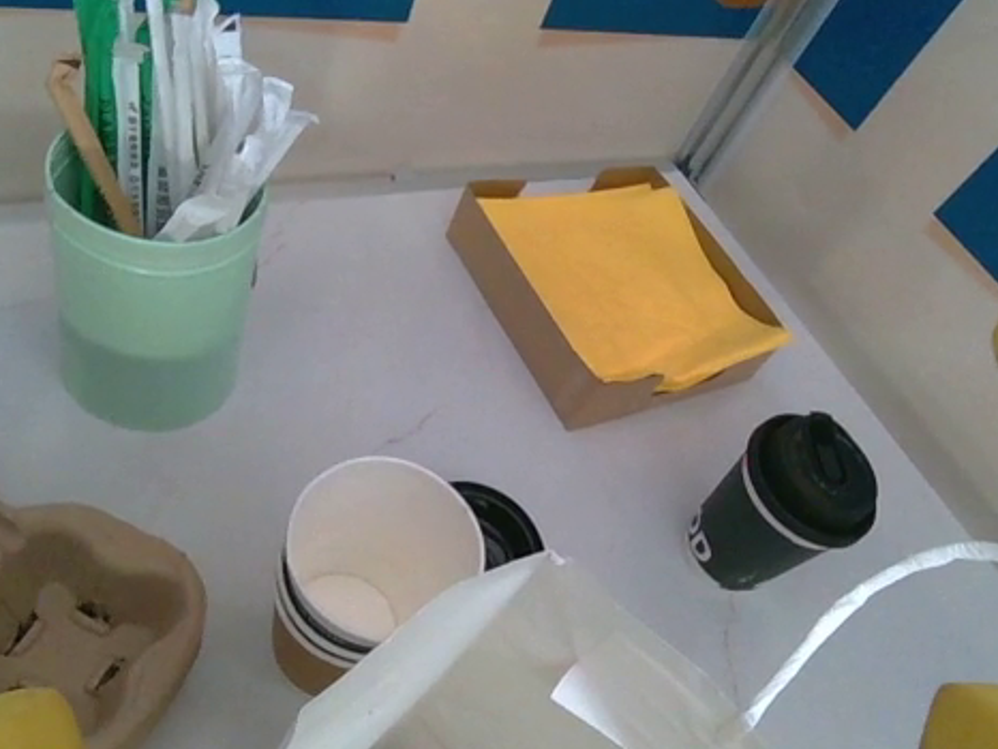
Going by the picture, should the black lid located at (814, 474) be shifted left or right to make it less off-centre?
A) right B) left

B

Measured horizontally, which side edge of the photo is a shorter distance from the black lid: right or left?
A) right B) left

A

